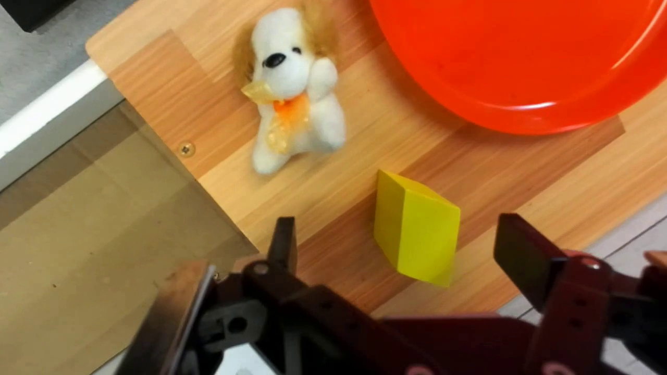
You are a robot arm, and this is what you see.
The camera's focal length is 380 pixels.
- I need to know if the plush dog at column 292, row 78 is closer than 32 cm to the camera.
= yes
- Does the yellow block at column 430, row 234 sit beyond the 31 cm mark from the camera?
= no
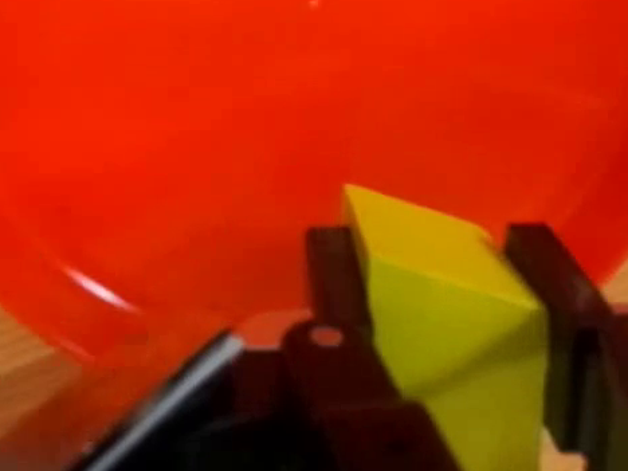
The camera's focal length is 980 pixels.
- I need to know if the block at column 450, row 333 is closer than 6.4 cm to the camera.
= no
- Does pixel column 138, row 214 sit beyond the 40 cm mark from the camera?
= no
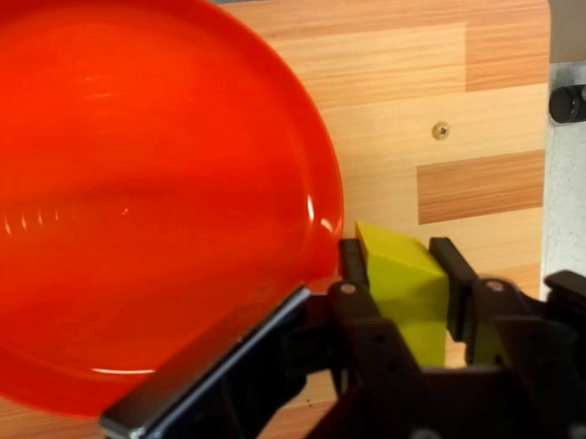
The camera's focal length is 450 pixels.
- I need to know if the orange-red plate at column 135, row 231 is closer than 11 cm to the camera.
= no
- Does the tabletop at column 386, row 61 sit beyond the 30 cm mark from the camera?
= no
